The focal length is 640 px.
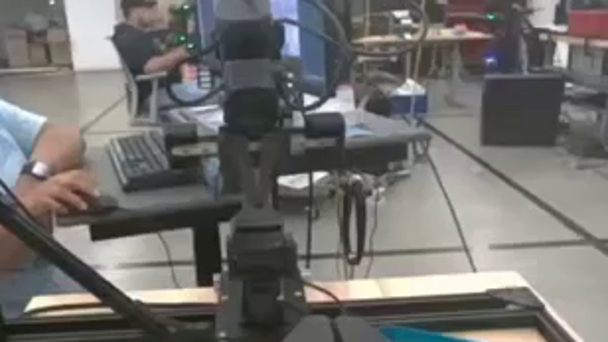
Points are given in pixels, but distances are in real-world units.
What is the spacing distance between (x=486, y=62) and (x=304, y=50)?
4.276 metres

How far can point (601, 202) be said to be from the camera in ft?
12.739

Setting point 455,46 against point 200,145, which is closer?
point 200,145

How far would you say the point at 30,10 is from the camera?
15.087 feet

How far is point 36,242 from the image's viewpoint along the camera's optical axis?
770mm

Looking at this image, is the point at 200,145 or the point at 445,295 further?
the point at 445,295

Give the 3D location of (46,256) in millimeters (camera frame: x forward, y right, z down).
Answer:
(776, -322, 106)

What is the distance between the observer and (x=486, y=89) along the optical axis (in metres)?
4.982

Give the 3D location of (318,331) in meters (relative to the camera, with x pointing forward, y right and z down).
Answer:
(0.097, 0.002, 0.025)

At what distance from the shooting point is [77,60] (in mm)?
4731

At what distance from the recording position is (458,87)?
5302 millimetres

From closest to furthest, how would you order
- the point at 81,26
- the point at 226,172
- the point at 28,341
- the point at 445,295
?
the point at 226,172, the point at 28,341, the point at 445,295, the point at 81,26

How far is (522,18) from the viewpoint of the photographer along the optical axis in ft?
16.713

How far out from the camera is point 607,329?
2.532 metres

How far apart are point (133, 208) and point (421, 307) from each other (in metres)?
0.566

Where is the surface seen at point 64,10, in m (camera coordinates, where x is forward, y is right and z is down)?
(4.640, -1.735, -1.146)

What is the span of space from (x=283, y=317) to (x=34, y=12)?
4.434 m

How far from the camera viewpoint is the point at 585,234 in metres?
3.434

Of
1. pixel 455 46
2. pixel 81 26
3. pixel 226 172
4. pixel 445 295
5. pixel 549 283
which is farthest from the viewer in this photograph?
pixel 455 46

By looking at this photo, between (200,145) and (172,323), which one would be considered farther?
(172,323)

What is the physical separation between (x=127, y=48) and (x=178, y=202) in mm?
3048

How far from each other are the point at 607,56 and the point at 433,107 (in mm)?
1299

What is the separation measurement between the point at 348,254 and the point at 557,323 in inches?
46.42
